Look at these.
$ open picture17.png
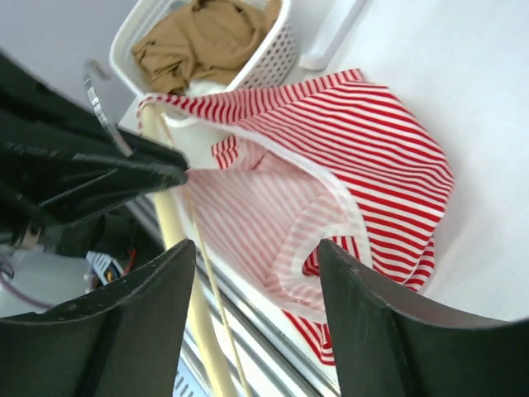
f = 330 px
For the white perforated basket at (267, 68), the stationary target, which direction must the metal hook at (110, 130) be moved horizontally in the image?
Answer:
Right
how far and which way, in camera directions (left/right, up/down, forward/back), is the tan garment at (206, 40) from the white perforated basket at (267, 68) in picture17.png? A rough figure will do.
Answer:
Left by 87 mm, then up by 63 mm, then forward by 54 mm
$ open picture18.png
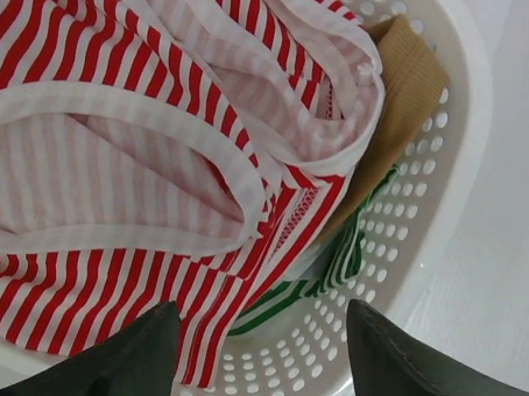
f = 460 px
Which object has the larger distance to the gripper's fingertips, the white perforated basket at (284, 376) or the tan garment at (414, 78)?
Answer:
The tan garment
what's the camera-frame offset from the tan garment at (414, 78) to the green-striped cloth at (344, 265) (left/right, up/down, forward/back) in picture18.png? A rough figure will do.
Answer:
Left by 28 mm, then down by 86 mm, then forward by 25 mm
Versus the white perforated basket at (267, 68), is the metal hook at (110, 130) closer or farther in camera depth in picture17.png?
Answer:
Closer
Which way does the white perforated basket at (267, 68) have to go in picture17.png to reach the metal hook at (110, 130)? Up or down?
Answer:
Down
